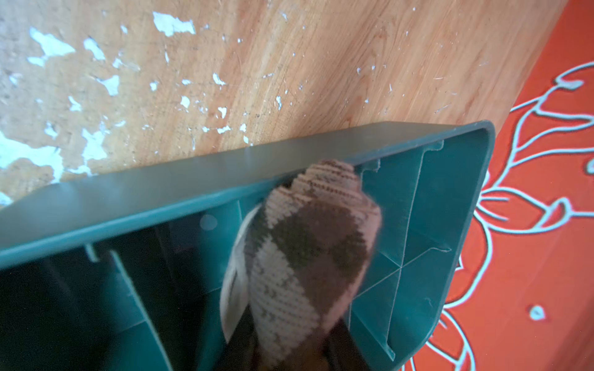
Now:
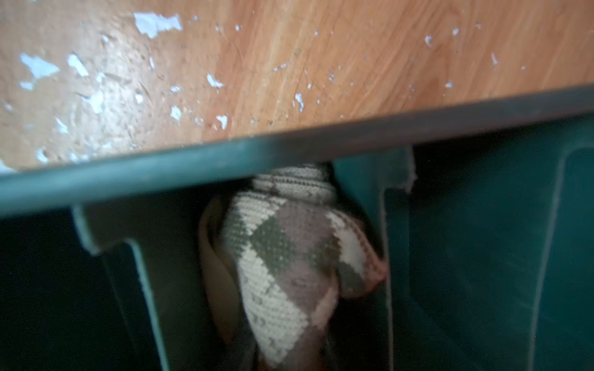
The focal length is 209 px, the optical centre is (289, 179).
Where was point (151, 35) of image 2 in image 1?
[168, 34]
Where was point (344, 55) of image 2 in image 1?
[310, 73]
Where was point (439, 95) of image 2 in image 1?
[361, 107]
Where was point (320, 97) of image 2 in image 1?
[292, 101]
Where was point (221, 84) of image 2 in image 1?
[223, 83]
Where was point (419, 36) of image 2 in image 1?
[353, 67]
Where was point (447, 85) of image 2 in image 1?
[366, 101]
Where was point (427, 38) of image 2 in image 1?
[358, 69]
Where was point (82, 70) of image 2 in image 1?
[98, 54]
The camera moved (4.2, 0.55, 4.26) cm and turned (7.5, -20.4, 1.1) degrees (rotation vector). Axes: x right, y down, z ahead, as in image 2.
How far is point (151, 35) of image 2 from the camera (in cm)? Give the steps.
Same point in image 1: (168, 34)
Lens distortion: small, but non-square pixels can throw off triangulation
Depth by eye ≈ 9.7 cm
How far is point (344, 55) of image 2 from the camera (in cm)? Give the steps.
Same point in image 1: (310, 73)
Lens distortion: small, but non-square pixels can throw off triangulation
Depth by eye ≈ 11.3 cm
